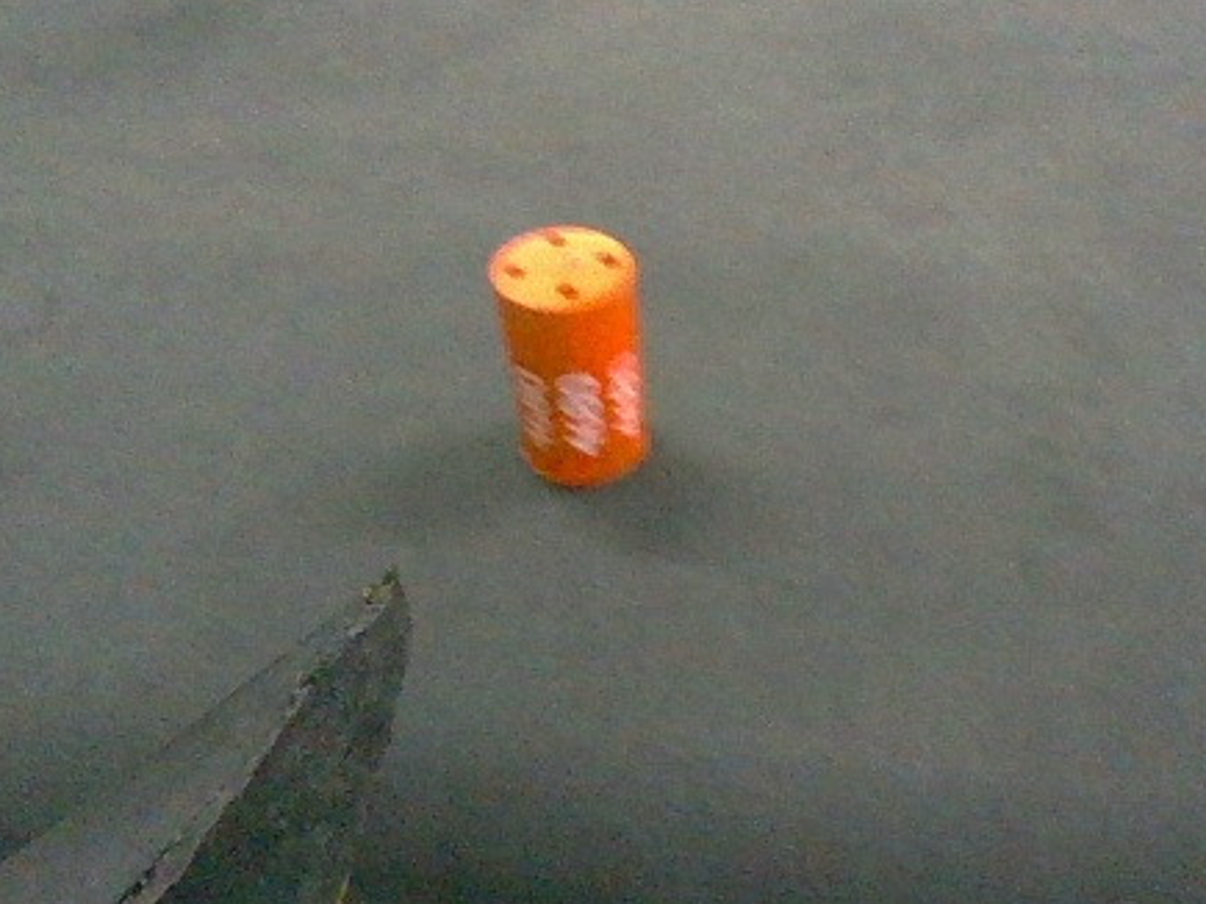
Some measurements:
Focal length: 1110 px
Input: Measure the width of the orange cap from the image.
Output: The span of the orange cap from edge to edge is 4.2 centimeters.
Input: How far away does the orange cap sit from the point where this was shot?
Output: The camera sees the orange cap at a depth of 35.7 centimeters.
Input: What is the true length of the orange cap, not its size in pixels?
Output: The span of the orange cap along its longest direction is 9.0 centimeters.
